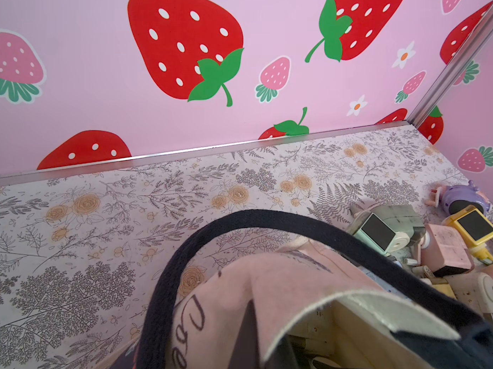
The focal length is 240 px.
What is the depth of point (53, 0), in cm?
26.9
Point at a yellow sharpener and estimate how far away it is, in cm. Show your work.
Position in the image: (477, 230)
Endpoints: (466, 244), (489, 221)
Size in the image = √((489 - 466)² + (244 - 221)²) = 33 px
Physical size ≈ 5.5 cm
Distance from the camera = focal length · physical size / size in the image = 240 · 5.5 / 33 = 40.0 cm
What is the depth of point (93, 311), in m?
0.310
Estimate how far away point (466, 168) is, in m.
0.681
